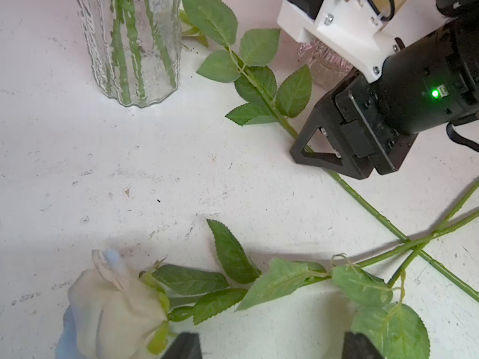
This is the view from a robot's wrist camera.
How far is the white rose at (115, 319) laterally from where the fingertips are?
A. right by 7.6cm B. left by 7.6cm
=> B.
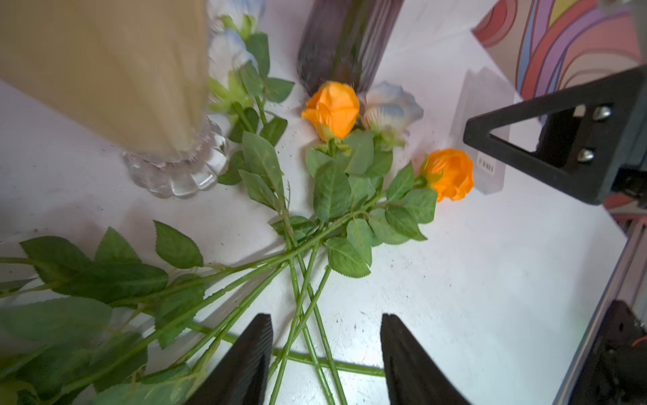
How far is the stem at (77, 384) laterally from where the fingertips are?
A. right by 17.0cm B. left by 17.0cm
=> B.
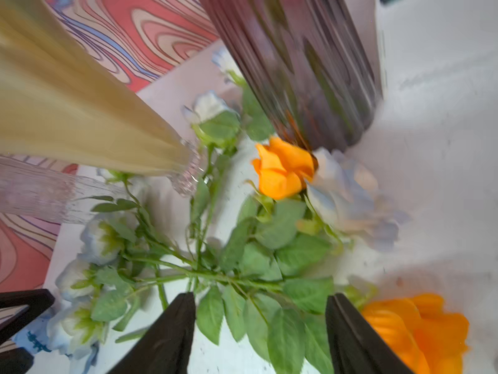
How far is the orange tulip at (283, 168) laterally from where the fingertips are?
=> Right by 1.7cm.
